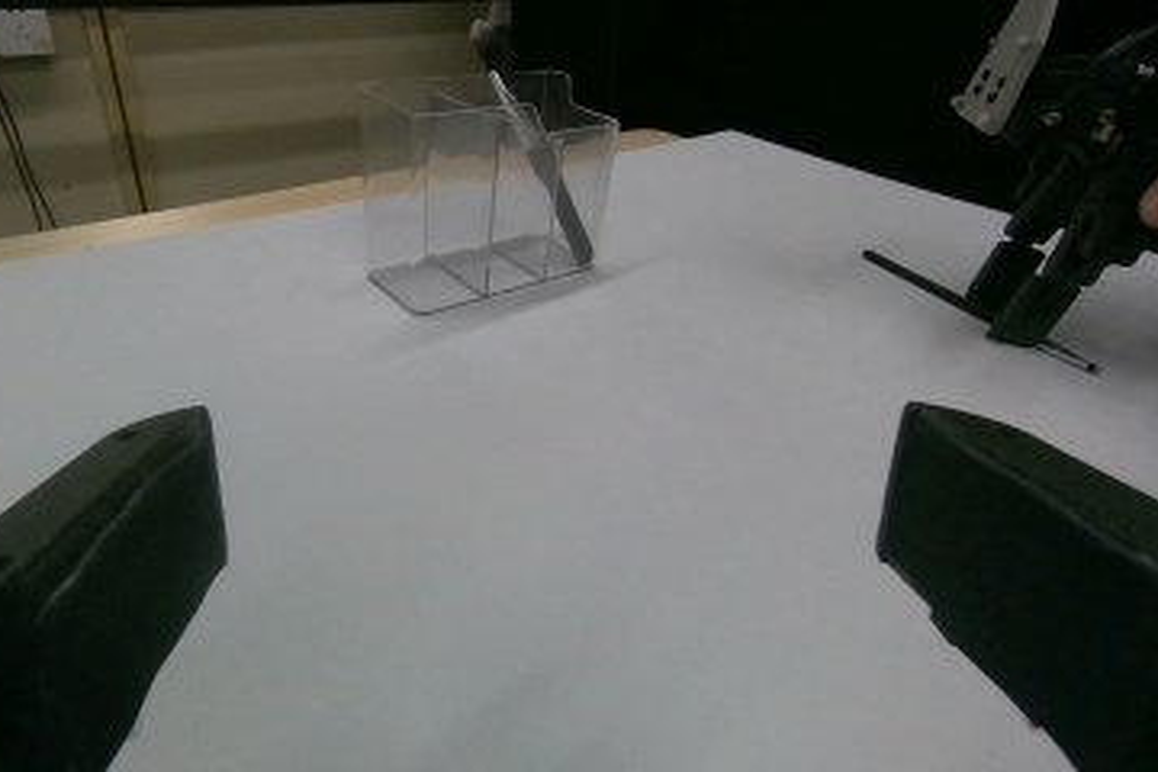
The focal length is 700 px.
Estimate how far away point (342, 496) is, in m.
0.247
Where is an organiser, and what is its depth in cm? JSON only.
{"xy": [487, 152], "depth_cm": 32.7}
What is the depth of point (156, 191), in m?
1.427
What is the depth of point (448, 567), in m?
0.224
